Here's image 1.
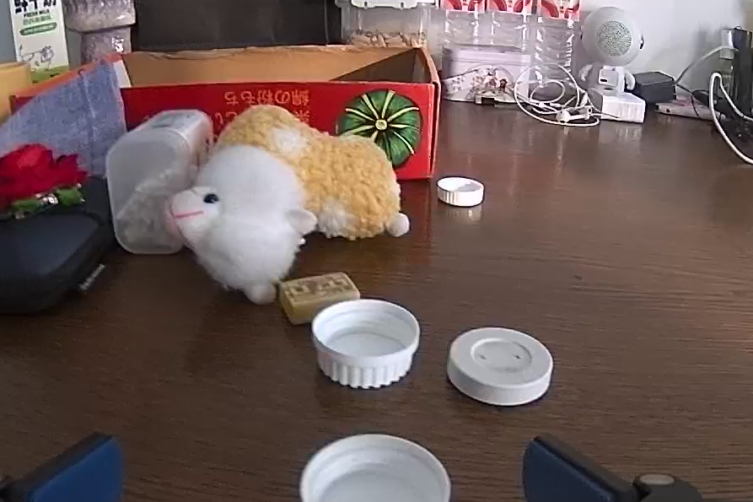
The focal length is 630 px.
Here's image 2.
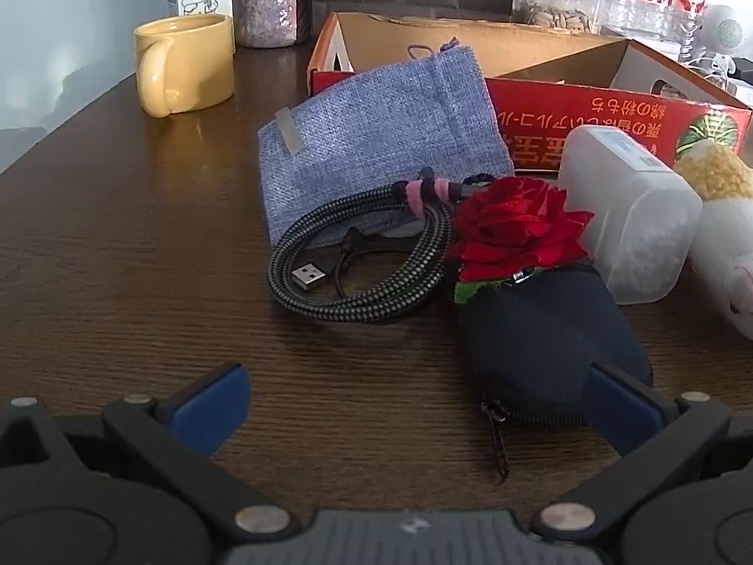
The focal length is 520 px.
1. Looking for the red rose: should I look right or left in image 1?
left
